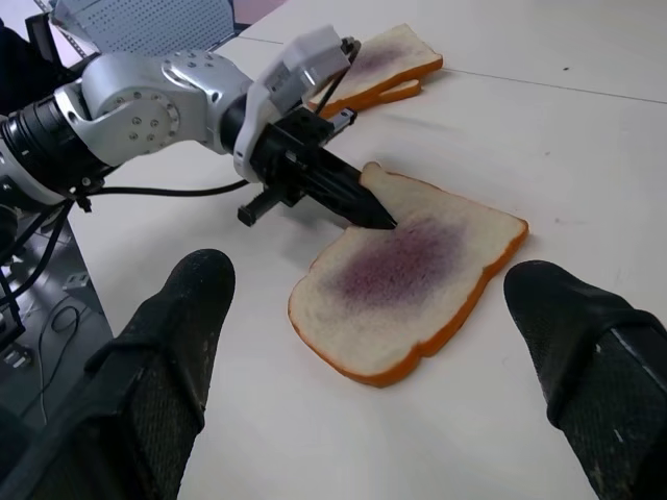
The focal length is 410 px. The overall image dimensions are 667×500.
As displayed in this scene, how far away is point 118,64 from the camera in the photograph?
27.1cm

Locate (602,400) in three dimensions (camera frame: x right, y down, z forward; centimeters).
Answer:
(4.5, 2.5, 6.7)

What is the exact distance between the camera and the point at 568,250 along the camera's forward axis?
23.5cm

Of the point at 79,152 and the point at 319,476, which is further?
the point at 79,152

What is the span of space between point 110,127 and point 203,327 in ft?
0.802

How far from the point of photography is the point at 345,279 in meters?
0.273

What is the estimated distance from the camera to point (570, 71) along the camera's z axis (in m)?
0.340

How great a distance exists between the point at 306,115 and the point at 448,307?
0.163 metres

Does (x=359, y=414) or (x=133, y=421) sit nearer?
(x=133, y=421)

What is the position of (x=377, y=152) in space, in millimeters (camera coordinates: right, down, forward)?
(42, -86, 358)

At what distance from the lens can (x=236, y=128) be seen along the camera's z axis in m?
0.287

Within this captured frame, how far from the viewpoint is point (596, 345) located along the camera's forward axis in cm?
6.8

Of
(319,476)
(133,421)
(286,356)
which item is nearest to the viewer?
(133,421)

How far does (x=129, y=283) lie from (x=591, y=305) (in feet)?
1.203

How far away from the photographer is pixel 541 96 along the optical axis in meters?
0.332

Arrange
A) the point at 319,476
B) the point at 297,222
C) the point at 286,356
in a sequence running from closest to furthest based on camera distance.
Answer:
the point at 319,476 → the point at 286,356 → the point at 297,222

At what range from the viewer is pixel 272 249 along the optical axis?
32.4cm

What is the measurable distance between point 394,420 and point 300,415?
0.053m

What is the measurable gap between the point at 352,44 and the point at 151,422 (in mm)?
256

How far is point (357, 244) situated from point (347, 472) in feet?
0.471

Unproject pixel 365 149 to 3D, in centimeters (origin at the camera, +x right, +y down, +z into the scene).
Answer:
(3.2, -9.1, 36.8)

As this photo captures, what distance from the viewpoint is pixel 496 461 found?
183 millimetres

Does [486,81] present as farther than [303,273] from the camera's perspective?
Yes
